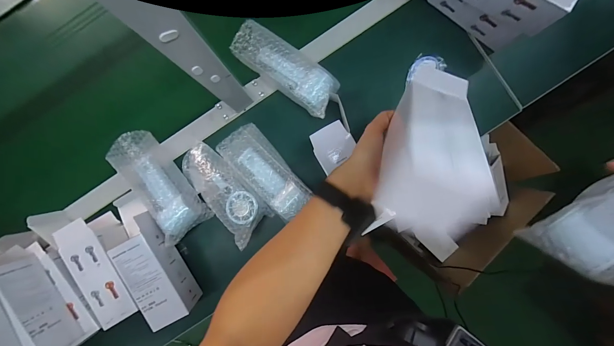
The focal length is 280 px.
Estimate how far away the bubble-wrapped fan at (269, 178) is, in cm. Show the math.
Edges: (231, 133), (302, 207)
Actual size ≈ 19.2 cm
Apparent size = √((302 − 231)² + (207 − 133)²) = 103 px
Distance from the camera = focal length × actual size / apparent size = 280 × 19.2 / 103 = 52.2 cm
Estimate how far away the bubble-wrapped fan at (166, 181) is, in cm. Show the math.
Edges: (121, 134), (191, 229)
Actual size ≈ 21.8 cm
Apparent size = √((191 − 121)² + (229 − 134)²) = 118 px
Distance from the camera = focal length × actual size / apparent size = 280 × 21.8 / 118 = 51.7 cm
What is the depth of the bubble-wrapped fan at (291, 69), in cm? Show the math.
Edges: (236, 32), (328, 102)
Actual size ≈ 21.3 cm
Apparent size = √((328 − 236)² + (102 − 32)²) = 116 px
Distance from the camera = focal length × actual size / apparent size = 280 × 21.3 / 116 = 51.4 cm
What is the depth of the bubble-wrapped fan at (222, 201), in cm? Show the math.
Edges: (186, 153), (254, 229)
Actual size ≈ 18.8 cm
Apparent size = √((254 − 186)² + (229 − 153)²) = 102 px
Distance from the camera = focal length × actual size / apparent size = 280 × 18.8 / 102 = 51.6 cm
